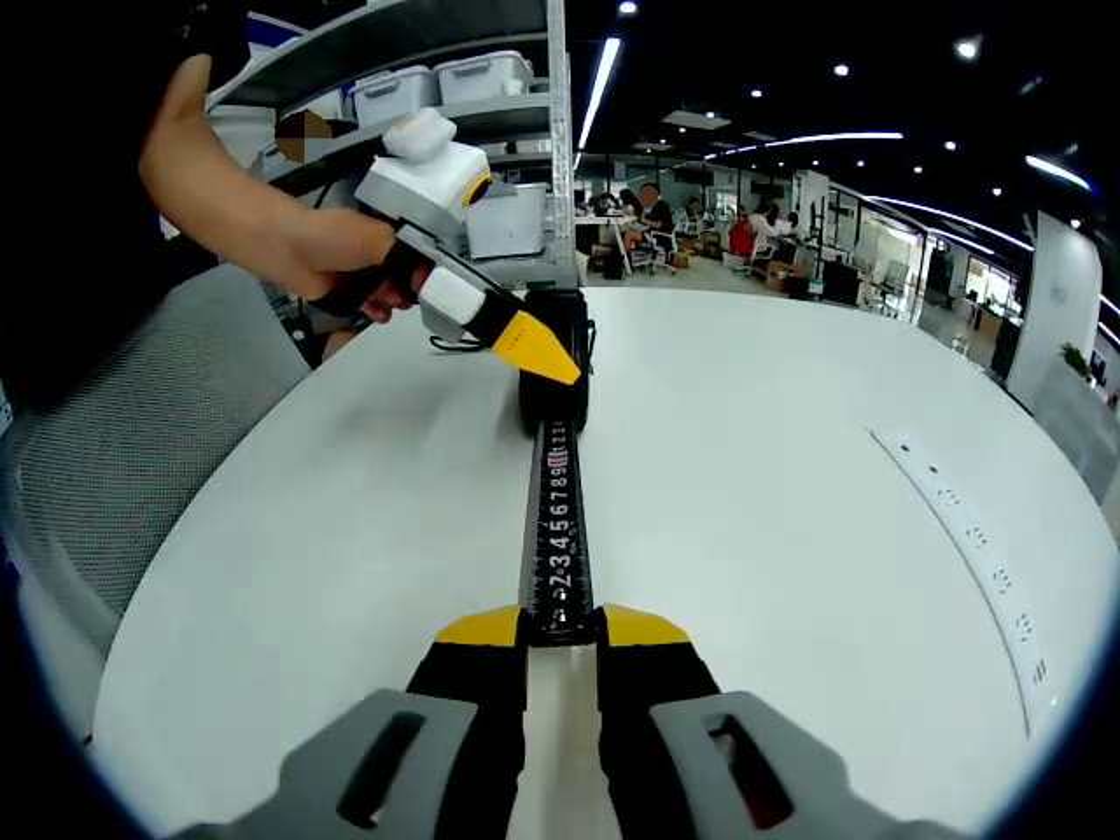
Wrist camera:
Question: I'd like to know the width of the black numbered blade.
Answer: 2.4 cm

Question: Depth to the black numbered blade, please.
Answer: 13.0 cm

